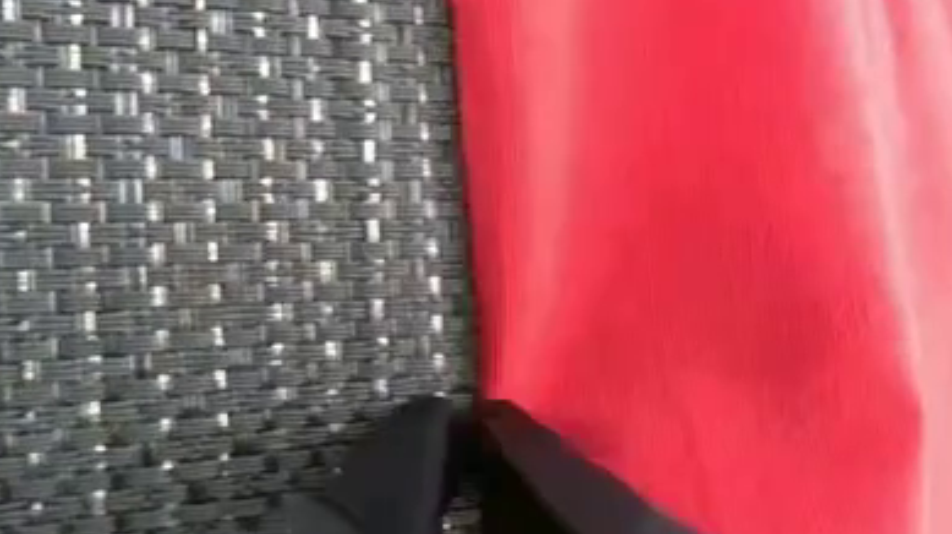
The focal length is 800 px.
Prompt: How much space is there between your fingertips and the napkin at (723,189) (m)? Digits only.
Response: 0.052

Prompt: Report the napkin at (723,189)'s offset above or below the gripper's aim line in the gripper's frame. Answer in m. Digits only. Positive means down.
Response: -0.032

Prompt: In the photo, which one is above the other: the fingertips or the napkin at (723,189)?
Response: the napkin at (723,189)

